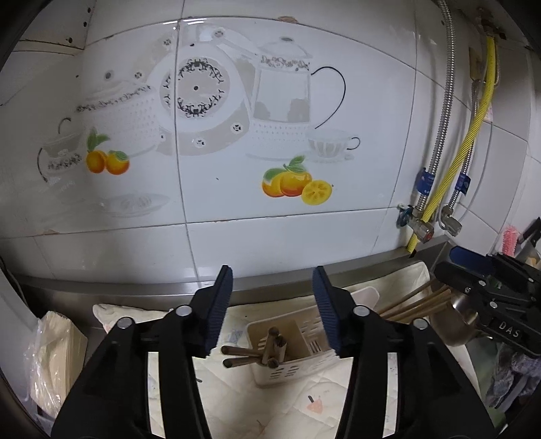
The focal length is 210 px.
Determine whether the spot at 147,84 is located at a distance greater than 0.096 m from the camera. Yes
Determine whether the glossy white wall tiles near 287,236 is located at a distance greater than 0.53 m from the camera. No
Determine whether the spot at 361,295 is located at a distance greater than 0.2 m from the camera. Yes
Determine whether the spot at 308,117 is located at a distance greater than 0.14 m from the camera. Yes
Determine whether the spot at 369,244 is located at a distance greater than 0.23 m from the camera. Yes
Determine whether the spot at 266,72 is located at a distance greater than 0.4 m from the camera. No
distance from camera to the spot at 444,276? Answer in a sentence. The camera's distance to the spot at 444,276 comes out to 0.125 m.
